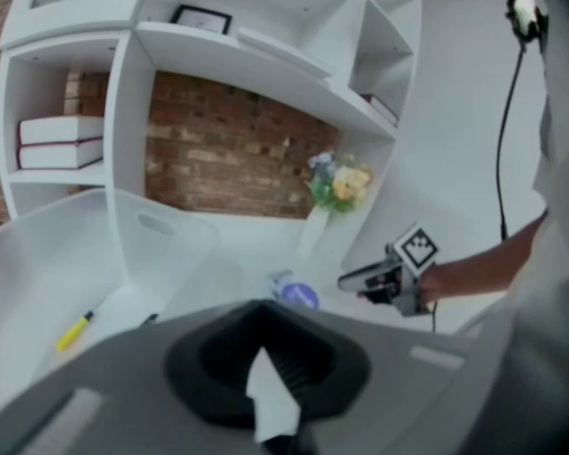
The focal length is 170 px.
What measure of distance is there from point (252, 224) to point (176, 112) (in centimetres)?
47.8

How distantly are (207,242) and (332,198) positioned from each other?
1.404ft

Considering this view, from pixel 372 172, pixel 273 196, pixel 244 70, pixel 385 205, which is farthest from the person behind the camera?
pixel 385 205

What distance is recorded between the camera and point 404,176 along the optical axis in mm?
724

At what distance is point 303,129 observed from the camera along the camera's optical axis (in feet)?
2.031

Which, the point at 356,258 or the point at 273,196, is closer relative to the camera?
the point at 273,196

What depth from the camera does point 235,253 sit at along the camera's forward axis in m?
0.538

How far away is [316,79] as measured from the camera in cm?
26.7

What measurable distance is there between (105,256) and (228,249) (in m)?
0.356

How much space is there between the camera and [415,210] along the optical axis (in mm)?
688

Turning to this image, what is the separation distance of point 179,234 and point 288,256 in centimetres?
44.3

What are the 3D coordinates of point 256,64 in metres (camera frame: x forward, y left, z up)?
(0.236, 0.043, 0.310)

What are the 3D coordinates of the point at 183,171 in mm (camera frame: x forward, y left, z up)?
(497, 344, 193)

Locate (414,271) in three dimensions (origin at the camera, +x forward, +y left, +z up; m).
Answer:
(0.243, -0.212, -0.072)

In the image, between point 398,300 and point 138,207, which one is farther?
point 398,300

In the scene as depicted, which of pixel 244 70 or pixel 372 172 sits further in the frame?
pixel 372 172

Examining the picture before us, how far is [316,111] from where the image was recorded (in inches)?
18.82

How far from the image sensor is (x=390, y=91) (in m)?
0.431

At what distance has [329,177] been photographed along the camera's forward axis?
0.567 metres

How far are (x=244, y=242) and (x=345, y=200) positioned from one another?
377 millimetres

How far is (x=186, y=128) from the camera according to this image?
1.405ft

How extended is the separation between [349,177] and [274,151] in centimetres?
29.9

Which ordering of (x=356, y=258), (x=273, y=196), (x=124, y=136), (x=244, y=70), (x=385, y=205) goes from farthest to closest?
(x=356, y=258), (x=385, y=205), (x=273, y=196), (x=244, y=70), (x=124, y=136)
